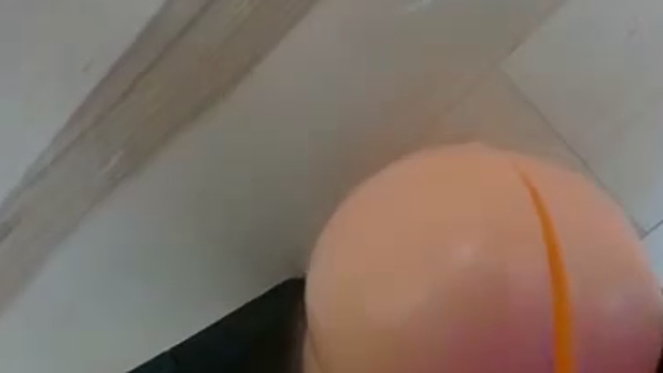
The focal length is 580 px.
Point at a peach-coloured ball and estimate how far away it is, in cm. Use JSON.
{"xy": [427, 364], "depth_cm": 7.8}
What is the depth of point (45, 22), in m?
0.087
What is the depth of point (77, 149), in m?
0.096
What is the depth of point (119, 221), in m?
0.101
